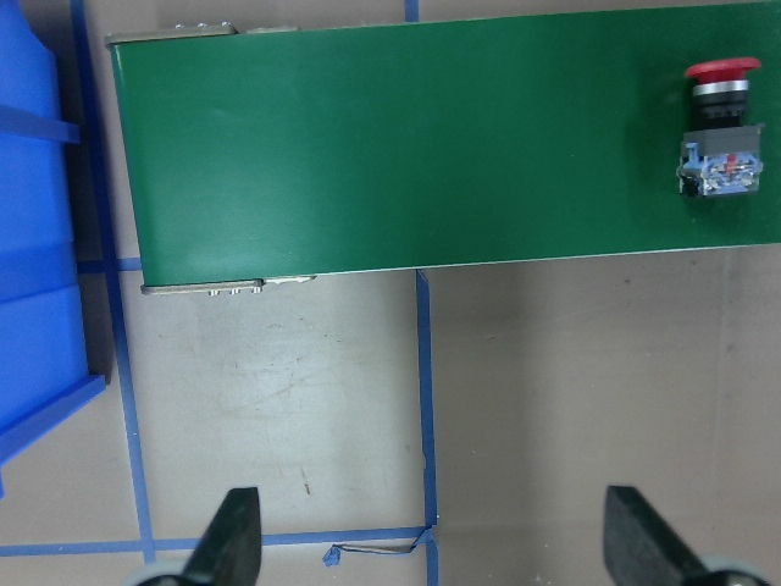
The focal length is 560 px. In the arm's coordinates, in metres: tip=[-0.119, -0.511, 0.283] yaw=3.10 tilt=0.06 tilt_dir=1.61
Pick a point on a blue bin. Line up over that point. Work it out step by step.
Blue bin: pixel (46, 383)
Going straight down, the gripper lands at: (407, 309)
Error right in the picture: about -0.247 m
Error up in the picture: about -0.036 m
Picture right, in the arm's axes = (cos(yaw), sin(yaw)) = (cos(3.10), sin(3.10)) = (-0.999, 0.042)
Picture up, in the arm's axes = (-sin(yaw), cos(yaw)) = (-0.042, -0.999)
Move = error right * picture right + error up * picture up = -0.247 * (-0.999, 0.042) + (-0.036) * (-0.042, -0.999) = (0.248, 0.026) m
Goal = tip + move = (-0.119, -0.511) + (0.248, 0.026) = (0.129, -0.485) m
Length of the move = sqrt(0.248^2 + 0.026^2) = 0.249 m
Already lined up (within 0.02 m)? 0.249 >= 0.02, so no
